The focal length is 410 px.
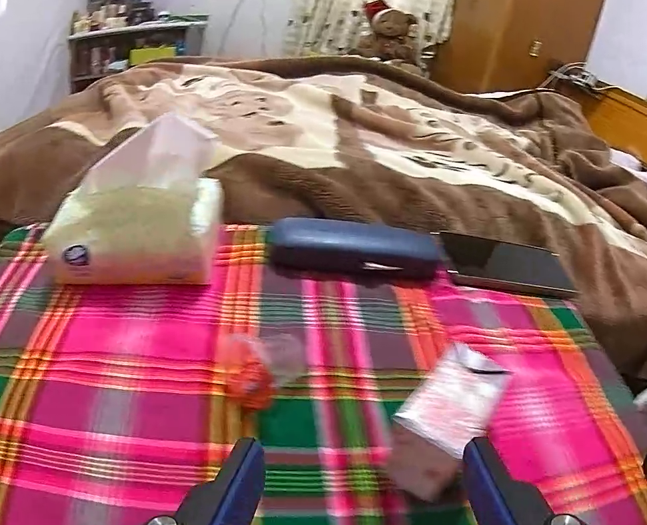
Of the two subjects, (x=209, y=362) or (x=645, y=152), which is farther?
(x=645, y=152)

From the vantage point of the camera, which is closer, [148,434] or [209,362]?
[148,434]

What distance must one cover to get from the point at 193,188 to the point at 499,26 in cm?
199.1

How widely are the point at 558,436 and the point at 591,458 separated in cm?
3.1

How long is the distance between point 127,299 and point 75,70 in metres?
2.34

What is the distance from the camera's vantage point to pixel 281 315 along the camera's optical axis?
0.30 metres

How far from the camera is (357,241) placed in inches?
13.70

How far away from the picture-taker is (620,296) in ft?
2.05

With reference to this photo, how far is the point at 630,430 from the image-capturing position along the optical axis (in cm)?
23.6

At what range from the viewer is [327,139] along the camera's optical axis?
0.81 m

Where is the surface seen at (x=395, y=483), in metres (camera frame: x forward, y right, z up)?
(0.194, 0.037, -0.117)

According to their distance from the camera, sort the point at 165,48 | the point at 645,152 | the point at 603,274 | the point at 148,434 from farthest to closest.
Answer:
the point at 165,48
the point at 645,152
the point at 603,274
the point at 148,434

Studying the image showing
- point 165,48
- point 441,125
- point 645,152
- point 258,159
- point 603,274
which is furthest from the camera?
point 165,48

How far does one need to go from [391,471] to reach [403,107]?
1196 mm

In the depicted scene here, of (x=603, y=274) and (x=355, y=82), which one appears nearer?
(x=603, y=274)

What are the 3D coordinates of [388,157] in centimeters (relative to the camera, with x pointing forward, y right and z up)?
(74.3, 11.6, 19.8)

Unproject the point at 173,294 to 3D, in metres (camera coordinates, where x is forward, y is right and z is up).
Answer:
(0.299, -0.114, -0.021)

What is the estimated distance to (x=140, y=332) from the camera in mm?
264

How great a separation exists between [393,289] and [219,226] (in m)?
0.16

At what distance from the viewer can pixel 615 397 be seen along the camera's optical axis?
0.27 meters

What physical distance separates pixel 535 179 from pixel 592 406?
639mm

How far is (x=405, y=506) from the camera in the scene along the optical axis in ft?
0.60

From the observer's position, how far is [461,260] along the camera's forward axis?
0.38 m
